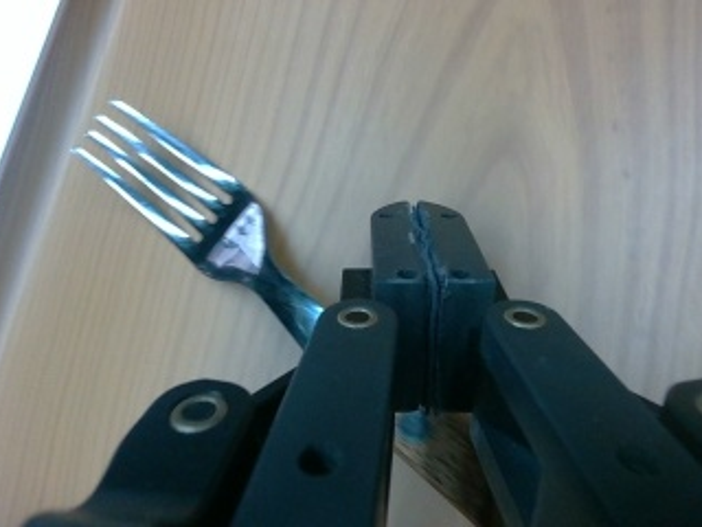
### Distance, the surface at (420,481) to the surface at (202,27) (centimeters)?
14.2 cm

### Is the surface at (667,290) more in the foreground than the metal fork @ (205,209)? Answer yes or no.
yes

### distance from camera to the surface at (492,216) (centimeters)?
10.9 cm

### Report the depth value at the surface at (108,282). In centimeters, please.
14.1 cm

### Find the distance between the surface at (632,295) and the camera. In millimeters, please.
97 mm

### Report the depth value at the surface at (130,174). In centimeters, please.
14.6 cm

